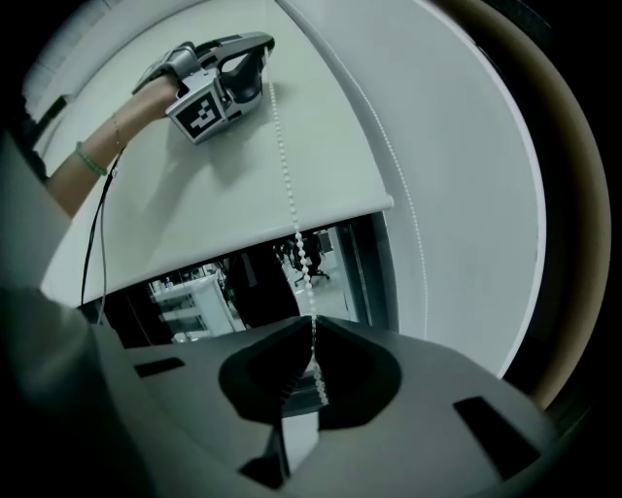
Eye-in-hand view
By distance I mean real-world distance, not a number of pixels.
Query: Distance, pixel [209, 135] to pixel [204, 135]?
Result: 1.8cm.
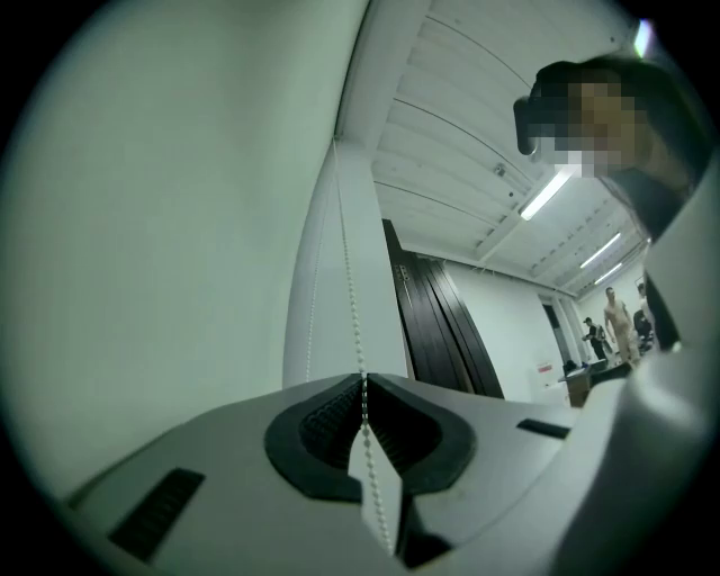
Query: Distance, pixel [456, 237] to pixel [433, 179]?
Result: 93.0cm.
